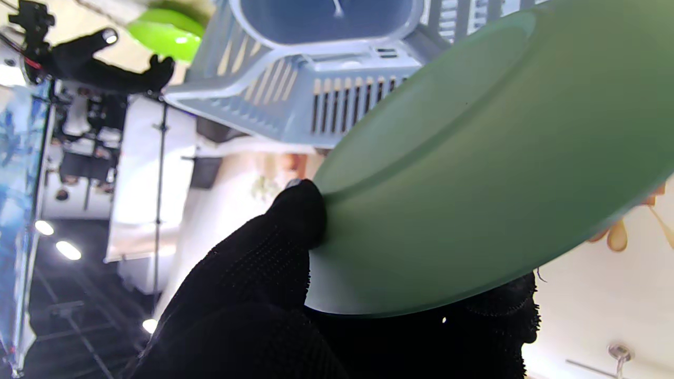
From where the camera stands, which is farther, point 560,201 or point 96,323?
point 96,323

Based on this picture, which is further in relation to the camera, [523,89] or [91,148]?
[91,148]

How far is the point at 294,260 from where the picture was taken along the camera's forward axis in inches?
3.21

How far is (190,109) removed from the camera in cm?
37.6

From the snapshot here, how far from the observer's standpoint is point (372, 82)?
49.8 cm

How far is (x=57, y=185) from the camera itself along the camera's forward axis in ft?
11.466

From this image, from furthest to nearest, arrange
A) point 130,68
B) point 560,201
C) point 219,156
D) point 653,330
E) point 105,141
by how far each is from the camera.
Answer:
point 105,141
point 219,156
point 130,68
point 653,330
point 560,201

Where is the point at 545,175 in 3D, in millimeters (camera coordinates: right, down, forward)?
(51, -5, 67)

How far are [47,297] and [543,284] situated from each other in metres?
5.122

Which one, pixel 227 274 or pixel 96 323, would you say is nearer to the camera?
pixel 227 274

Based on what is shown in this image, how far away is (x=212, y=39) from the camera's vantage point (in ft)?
1.066

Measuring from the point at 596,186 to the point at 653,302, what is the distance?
0.514 metres

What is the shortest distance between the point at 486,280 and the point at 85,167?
13.403 feet

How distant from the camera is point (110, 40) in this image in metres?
0.393

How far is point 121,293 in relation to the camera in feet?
13.693

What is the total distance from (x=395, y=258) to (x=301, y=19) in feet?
0.815

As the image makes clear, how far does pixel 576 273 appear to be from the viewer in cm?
43.8

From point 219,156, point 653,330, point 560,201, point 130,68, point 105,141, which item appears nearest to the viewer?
point 560,201

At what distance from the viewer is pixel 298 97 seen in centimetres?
53.5

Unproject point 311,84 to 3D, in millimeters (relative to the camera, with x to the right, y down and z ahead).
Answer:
(-30, -205, 535)

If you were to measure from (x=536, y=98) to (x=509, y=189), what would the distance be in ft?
0.081

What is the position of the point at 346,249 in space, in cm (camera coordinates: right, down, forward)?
(0.6, 1.8, 9.7)

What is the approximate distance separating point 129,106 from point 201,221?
6.639ft
